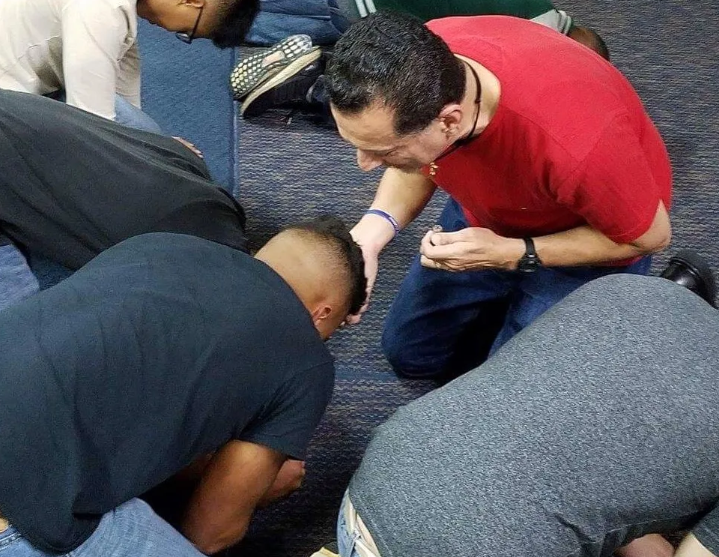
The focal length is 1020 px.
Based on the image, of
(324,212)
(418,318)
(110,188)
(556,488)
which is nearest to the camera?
(556,488)

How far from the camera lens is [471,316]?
206 centimetres

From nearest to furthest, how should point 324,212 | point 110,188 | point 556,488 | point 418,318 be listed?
1. point 556,488
2. point 110,188
3. point 418,318
4. point 324,212

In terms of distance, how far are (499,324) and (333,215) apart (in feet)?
2.01

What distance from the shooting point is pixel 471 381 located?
4.01 ft

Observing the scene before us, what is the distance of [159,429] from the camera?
1213 mm

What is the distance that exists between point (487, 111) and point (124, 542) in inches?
33.6

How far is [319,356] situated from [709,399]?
18.9 inches

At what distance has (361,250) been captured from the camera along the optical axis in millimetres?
1620

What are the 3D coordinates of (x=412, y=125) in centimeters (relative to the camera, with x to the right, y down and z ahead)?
(7, -22, 148)

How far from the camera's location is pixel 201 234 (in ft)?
5.51

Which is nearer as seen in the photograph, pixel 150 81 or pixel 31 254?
pixel 31 254

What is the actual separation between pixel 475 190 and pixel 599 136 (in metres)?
0.25

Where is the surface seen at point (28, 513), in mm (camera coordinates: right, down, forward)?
(-372, 264, 1124)

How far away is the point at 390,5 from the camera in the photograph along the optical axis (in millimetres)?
2650

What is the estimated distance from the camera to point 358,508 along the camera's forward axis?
1232mm

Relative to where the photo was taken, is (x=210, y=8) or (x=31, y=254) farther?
(x=210, y=8)

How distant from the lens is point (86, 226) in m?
1.61

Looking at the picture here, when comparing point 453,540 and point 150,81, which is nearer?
point 453,540

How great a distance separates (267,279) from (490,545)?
0.44 m

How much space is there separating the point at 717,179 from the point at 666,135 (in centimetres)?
25

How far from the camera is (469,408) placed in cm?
118

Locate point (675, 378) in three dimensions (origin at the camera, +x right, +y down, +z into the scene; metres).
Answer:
(0.34, 0.11, 1.13)
